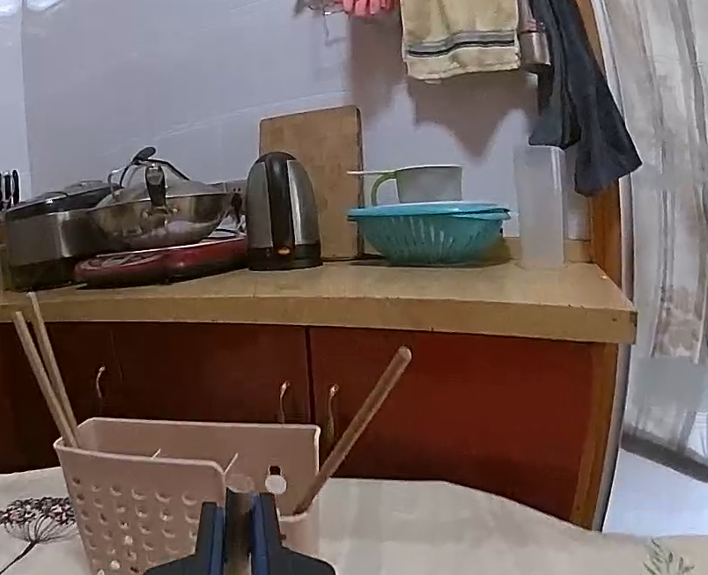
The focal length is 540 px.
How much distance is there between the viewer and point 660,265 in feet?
3.900

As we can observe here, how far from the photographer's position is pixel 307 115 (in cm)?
122.7

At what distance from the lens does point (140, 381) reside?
2.657 feet

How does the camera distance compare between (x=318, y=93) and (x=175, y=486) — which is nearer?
(x=175, y=486)

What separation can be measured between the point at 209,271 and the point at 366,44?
0.645 metres

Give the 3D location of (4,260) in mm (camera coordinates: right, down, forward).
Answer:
(-826, -96, 1108)

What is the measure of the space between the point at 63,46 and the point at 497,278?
1.561 metres

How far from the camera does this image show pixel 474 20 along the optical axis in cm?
99.6

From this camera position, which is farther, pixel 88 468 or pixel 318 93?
pixel 318 93

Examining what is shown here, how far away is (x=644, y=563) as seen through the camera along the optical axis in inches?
15.06

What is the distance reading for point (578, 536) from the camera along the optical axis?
0.436 meters

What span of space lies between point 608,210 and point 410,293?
59.5 centimetres

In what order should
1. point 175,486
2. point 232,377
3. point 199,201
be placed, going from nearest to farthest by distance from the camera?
point 175,486, point 232,377, point 199,201

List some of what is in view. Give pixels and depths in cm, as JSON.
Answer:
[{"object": "kitchen counter", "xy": [319, 294], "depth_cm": 68.2}]

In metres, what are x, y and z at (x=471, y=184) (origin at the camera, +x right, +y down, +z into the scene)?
(0.258, -0.225, 1.139)

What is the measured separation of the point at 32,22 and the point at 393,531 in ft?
6.496

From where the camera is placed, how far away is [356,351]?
671 millimetres

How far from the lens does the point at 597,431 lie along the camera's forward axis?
595 millimetres
